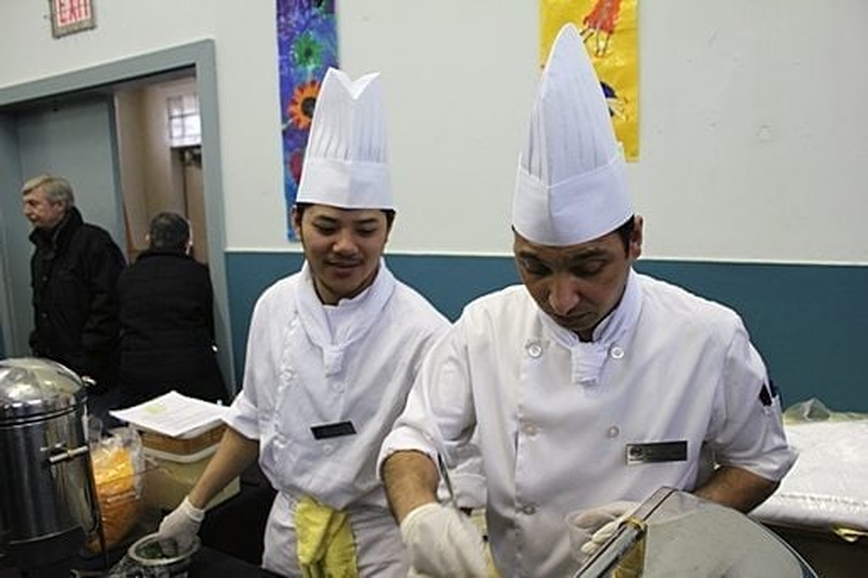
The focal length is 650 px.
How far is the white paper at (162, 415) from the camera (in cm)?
151.9
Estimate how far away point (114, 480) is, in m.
1.258
